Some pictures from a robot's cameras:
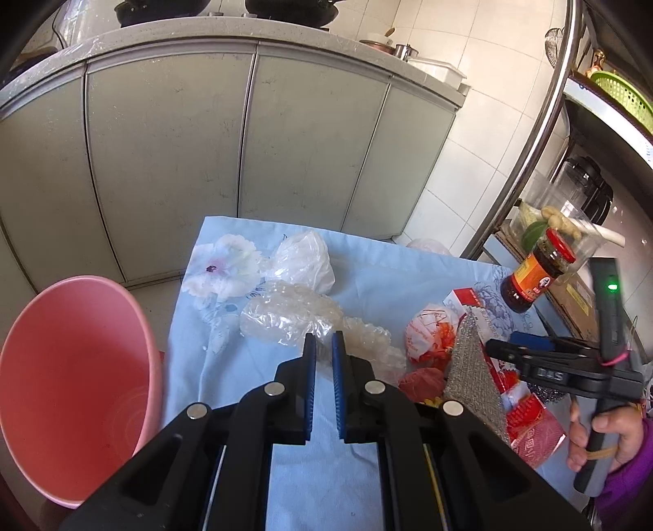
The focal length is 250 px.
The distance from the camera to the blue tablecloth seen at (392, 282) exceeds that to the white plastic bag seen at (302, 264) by 7.9 centimetres.
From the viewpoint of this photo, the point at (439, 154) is 87.8 centimetres away.
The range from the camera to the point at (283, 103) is 50.5 centimetres.
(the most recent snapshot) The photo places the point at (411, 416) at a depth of 6.2 centimetres.
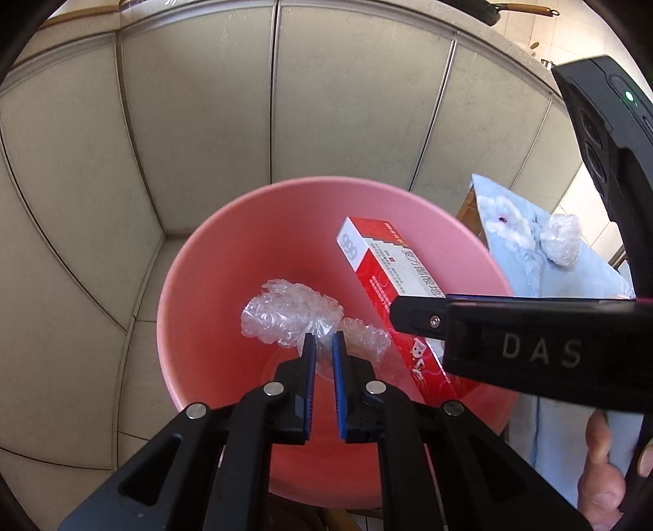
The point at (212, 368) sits 13.3 centimetres from the camera.
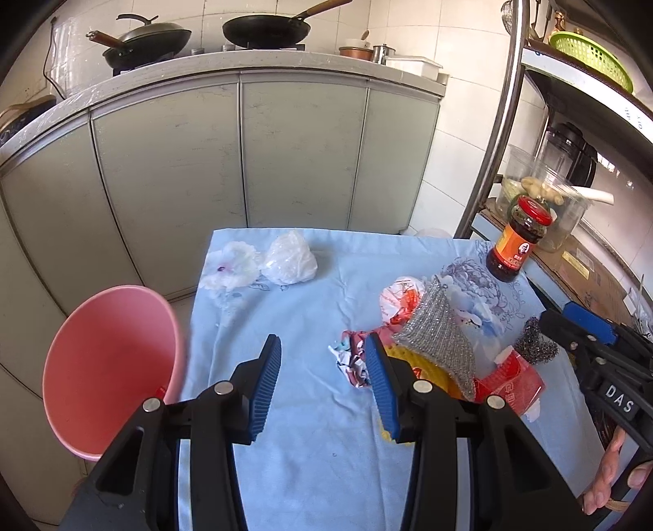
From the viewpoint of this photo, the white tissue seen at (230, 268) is 30.0 centimetres away.
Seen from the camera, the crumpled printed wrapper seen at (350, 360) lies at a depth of 20.1 centimetres.
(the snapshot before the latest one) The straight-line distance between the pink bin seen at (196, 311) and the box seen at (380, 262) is 12.0 centimetres.
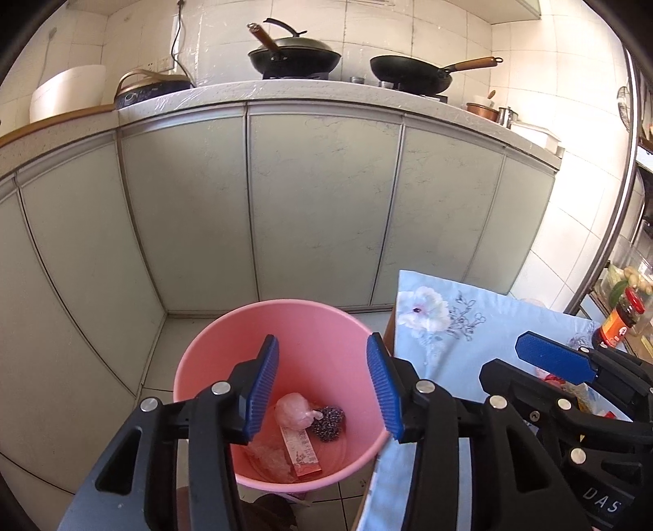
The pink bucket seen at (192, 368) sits 23.3 centimetres from the camera.
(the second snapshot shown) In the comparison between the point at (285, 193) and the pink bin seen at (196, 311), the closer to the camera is the pink bin seen at (196, 311).
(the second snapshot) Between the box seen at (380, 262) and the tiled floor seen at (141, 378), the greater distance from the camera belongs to the tiled floor.
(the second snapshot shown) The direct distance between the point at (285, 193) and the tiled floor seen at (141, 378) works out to 60.8 centimetres.
